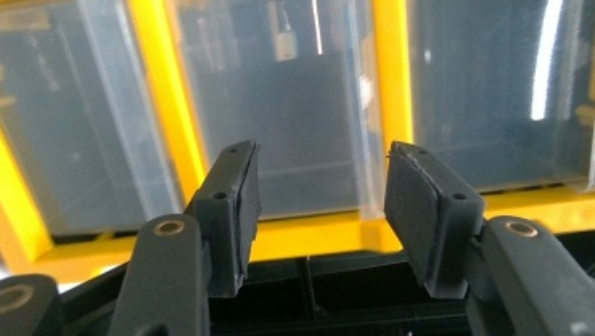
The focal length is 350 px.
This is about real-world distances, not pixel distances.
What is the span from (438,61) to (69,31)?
157mm

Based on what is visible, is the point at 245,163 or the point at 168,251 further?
the point at 245,163

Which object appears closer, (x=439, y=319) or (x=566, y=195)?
(x=566, y=195)

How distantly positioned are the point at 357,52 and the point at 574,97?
9.4cm

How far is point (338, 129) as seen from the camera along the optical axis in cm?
15.4

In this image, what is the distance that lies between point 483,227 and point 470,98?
96mm

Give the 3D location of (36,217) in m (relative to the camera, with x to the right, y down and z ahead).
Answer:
(-0.135, 0.026, 0.179)

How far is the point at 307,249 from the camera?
167mm

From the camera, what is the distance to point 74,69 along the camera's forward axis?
0.153 m

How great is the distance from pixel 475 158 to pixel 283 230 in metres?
0.094

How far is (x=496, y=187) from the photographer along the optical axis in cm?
16.5

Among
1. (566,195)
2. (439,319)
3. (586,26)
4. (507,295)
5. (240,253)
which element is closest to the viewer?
(507,295)

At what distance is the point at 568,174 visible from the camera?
0.158m

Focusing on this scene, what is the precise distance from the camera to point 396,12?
5.24 inches

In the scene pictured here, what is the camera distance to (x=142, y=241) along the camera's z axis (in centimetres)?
6.7

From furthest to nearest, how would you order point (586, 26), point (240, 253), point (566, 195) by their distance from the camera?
point (566, 195)
point (586, 26)
point (240, 253)

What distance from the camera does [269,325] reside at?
1.229 metres

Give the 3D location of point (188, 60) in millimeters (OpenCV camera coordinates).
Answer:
(-46, -46, 147)

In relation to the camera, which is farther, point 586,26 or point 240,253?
point 586,26

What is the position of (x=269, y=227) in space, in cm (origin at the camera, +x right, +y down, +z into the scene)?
(-1.4, 2.9, 16.9)

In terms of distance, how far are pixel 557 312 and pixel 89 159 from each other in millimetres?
184

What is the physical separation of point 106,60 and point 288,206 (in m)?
0.100

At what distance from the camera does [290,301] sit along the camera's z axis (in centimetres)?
127.7
